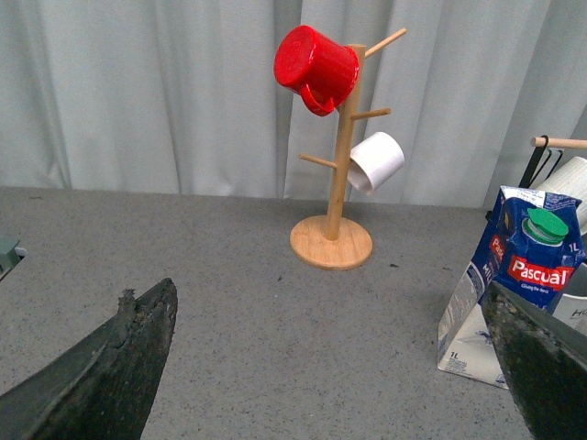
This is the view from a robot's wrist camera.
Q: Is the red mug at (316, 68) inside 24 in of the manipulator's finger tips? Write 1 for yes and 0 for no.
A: 1
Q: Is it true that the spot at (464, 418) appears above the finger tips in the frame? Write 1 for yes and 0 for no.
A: 0.
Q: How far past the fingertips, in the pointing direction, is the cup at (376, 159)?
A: 404 mm.
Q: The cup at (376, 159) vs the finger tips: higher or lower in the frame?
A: Higher.
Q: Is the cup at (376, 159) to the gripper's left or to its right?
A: Right.
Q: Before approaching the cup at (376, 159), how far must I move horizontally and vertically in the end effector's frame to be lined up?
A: Right 105 mm, then down 106 mm.
